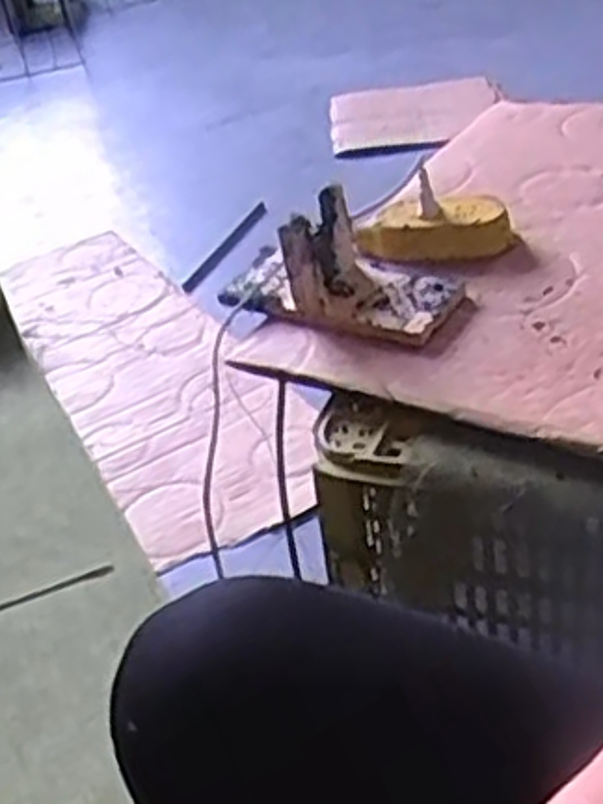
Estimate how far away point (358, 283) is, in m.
0.856
